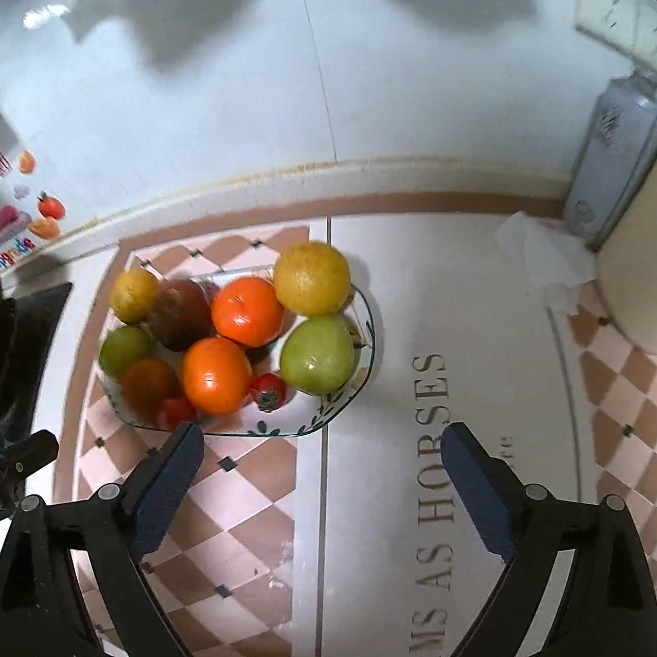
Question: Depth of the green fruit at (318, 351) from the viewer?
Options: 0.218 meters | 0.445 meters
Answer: 0.218 meters

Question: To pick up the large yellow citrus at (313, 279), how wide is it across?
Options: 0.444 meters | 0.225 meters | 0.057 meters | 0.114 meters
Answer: 0.057 meters

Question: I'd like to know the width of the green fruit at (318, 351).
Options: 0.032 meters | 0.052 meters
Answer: 0.052 meters

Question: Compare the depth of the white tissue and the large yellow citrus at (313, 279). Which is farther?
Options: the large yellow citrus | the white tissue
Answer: the white tissue

